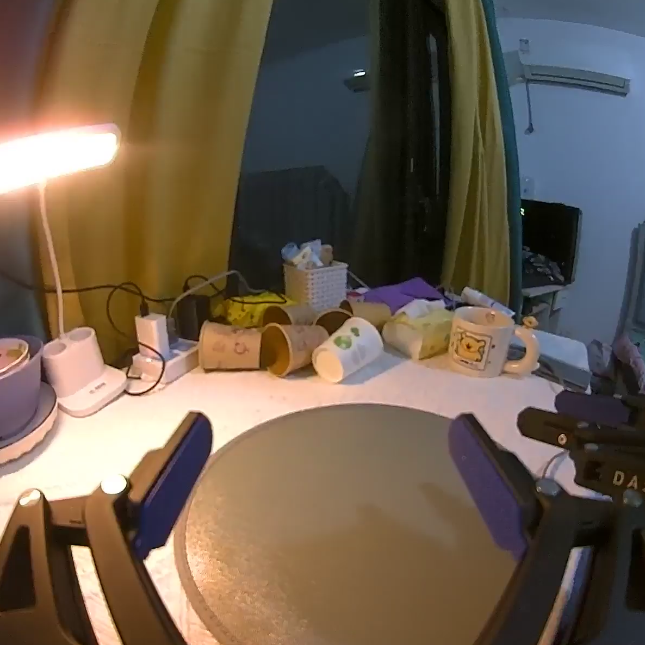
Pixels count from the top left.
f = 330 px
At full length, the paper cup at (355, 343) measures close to 0.100 meters.
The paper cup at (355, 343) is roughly 0.060 meters across.
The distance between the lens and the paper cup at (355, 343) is 0.439 meters.
